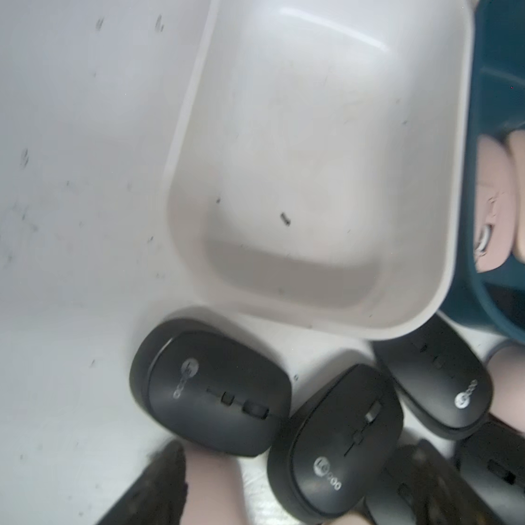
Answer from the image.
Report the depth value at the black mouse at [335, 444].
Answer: Estimated at 18.7 centimeters.
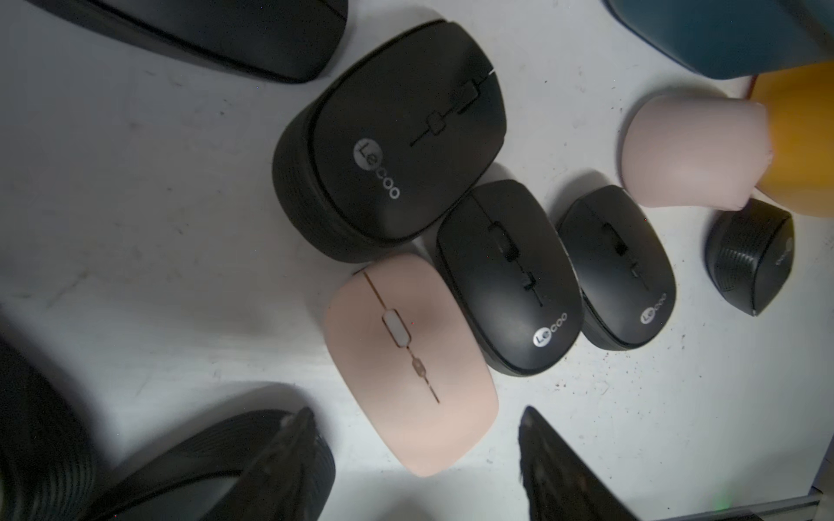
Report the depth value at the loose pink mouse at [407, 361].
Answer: Estimated at 11.9 centimeters.
